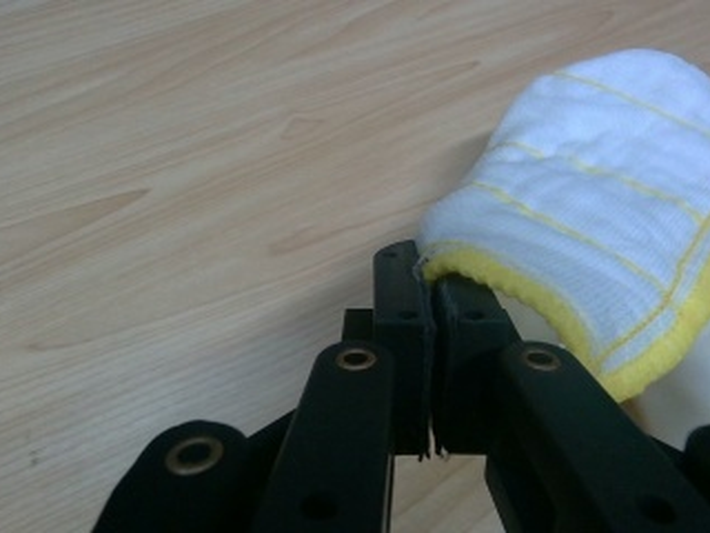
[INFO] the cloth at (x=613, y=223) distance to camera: 11.5cm
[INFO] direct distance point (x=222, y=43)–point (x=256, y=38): 1.8cm
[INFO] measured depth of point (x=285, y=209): 20.3cm
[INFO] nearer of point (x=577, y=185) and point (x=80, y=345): point (x=577, y=185)
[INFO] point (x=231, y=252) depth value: 19.3cm
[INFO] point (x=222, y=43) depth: 26.1cm
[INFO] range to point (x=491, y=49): 25.7cm
